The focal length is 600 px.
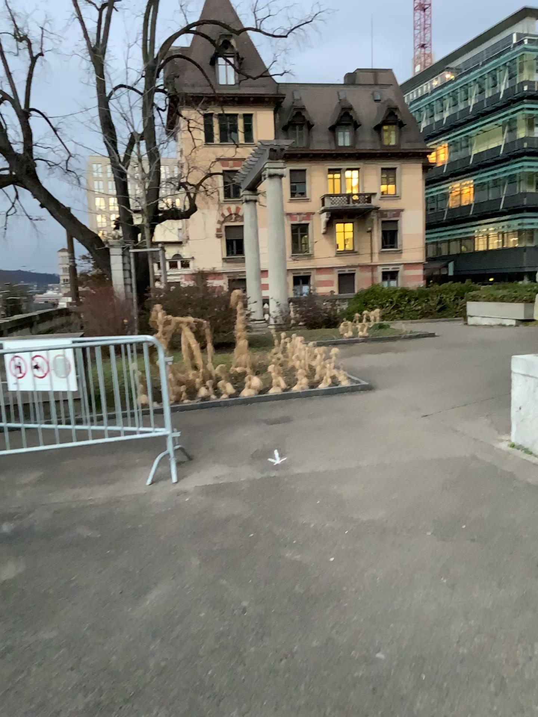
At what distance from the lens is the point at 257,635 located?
2500 millimetres

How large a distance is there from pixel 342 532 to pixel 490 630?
1.12 meters

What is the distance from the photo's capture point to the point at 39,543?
11.9 feet

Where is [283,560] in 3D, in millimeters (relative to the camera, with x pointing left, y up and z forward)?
(-80, -1109, 3150)

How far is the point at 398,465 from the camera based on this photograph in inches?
178

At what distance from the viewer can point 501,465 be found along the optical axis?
4352 millimetres

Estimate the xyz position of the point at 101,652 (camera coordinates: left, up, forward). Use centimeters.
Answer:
(69, -125, 247)

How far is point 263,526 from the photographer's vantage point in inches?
142

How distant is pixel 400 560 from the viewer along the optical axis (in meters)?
3.03

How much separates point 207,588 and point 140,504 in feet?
4.43

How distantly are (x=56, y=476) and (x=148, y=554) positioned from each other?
6.08 ft

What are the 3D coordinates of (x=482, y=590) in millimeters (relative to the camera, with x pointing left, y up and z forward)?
(-972, -1092, 2703)

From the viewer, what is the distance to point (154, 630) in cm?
260

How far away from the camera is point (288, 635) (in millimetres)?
2482

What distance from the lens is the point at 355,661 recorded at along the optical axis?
2.28 metres
